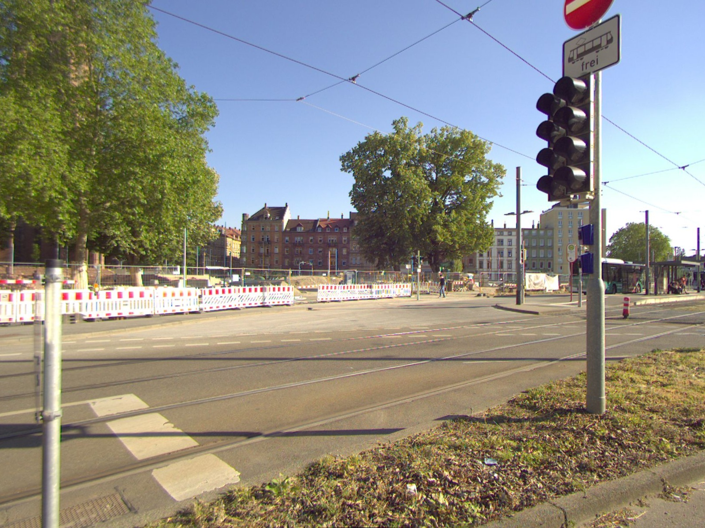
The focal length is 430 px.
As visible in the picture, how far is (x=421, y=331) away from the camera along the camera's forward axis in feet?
37.4

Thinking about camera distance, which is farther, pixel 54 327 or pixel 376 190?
pixel 376 190

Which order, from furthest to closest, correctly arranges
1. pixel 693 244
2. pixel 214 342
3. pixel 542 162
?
pixel 693 244
pixel 214 342
pixel 542 162

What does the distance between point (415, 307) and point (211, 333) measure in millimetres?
11099

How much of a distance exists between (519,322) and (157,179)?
22.5m

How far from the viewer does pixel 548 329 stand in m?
11.8

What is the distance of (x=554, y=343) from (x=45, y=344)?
10.9m

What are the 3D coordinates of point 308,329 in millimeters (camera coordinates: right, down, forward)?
(-1199, 1725, 11902)

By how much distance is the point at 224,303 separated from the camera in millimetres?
20810

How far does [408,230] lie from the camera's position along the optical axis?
51.1 meters

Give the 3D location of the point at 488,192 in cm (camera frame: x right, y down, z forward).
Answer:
(1953, -976, 6167)

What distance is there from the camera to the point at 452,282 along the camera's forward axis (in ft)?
166

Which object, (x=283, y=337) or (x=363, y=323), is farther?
(x=363, y=323)

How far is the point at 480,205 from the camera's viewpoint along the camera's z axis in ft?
180

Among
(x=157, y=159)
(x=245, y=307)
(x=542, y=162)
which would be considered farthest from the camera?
(x=157, y=159)

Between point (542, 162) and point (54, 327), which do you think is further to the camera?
point (54, 327)

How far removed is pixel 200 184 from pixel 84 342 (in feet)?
87.4

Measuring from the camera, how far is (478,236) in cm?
5309

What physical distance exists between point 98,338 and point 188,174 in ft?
72.5

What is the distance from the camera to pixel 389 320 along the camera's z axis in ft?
45.4

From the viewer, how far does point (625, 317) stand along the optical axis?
15.6 meters

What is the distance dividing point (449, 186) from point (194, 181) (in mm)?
38030

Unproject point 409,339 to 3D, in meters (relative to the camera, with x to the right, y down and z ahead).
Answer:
(1.34, 1.68, 10.09)
